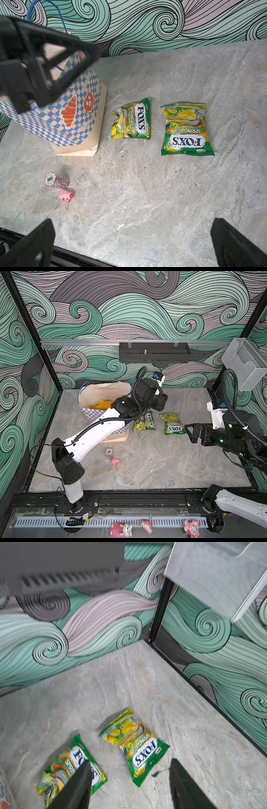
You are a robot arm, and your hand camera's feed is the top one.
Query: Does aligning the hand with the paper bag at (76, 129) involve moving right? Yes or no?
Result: No.
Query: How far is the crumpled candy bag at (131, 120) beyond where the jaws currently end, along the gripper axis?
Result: 41.9 centimetres.
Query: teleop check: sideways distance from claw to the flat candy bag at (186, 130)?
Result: Right 15.5 centimetres.
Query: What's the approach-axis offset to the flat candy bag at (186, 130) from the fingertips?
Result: 34.1 centimetres.
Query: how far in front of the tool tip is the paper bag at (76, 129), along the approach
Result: 32.8 centimetres.
